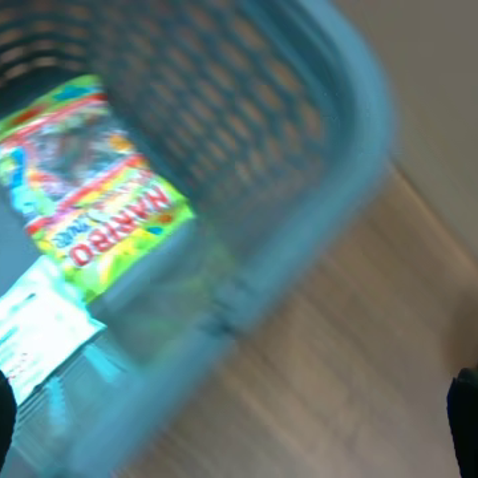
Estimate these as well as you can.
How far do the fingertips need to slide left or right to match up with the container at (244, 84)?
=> Right: 0.6 cm.
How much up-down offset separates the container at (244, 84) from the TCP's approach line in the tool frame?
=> Up: 3.8 cm.
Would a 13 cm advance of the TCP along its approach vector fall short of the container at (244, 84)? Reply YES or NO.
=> YES.
